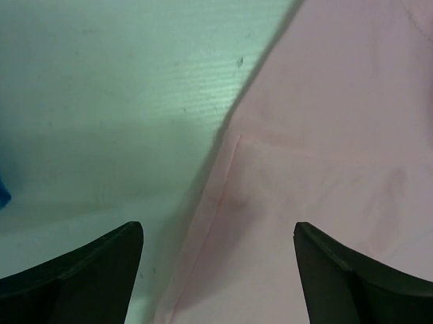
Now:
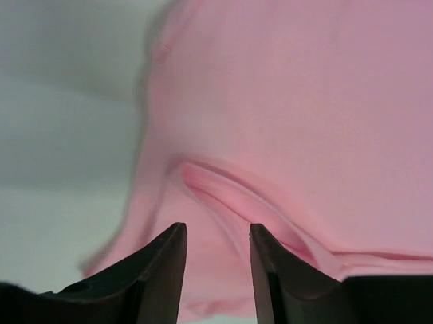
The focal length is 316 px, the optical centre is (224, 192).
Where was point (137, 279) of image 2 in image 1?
on the gripper
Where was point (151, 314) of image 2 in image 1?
on the gripper
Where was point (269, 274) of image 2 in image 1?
on the gripper
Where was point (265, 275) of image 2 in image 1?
on the gripper
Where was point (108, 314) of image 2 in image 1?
on the gripper
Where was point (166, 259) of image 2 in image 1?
on the gripper
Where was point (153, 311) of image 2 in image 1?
on the gripper
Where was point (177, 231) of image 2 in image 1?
on the gripper
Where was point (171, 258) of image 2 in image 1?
on the gripper
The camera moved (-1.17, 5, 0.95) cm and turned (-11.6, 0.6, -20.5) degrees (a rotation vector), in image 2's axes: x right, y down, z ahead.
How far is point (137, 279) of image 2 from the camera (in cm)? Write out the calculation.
In image 1: it moves with the camera, so can't triangulate
Depth ≈ 8.2 cm
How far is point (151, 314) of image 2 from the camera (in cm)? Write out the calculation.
In image 1: it moves with the camera, so can't triangulate
Depth ≈ 8.6 cm
